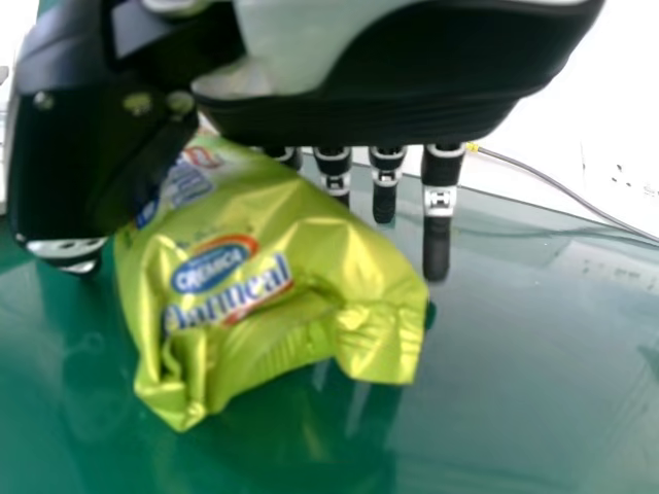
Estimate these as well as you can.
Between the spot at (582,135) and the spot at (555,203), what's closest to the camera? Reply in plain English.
The spot at (555,203) is closer to the camera.
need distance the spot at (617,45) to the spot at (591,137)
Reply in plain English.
It's about 14.6 cm.
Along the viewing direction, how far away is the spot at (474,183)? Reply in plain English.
It's roughly 43.6 cm from the lens.
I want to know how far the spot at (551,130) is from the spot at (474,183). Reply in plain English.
Close to 17.4 cm.
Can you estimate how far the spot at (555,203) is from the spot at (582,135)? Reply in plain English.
That's roughly 15.8 cm.
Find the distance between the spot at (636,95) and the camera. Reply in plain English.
It's 44.6 cm away.
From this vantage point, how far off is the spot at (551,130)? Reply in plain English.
Roughly 49.1 cm.
